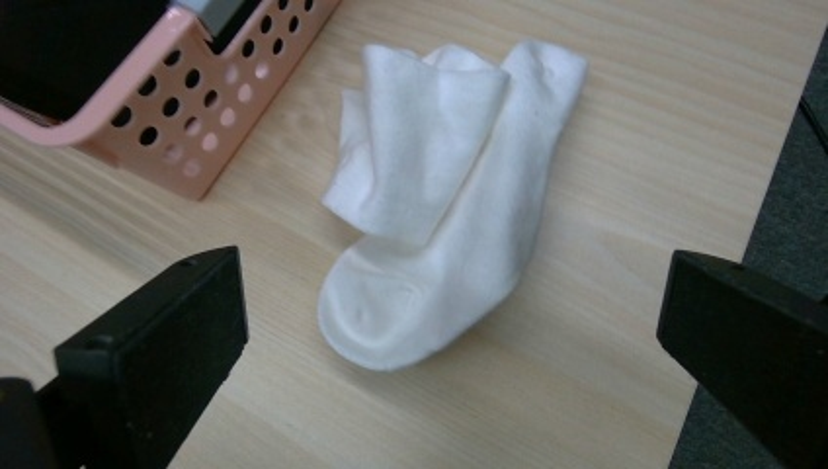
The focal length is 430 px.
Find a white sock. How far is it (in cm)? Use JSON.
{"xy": [407, 294], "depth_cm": 18.5}
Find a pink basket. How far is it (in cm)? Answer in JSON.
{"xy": [165, 122], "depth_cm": 17.1}
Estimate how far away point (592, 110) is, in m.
0.212
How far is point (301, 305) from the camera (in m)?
0.200
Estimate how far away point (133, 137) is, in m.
0.161
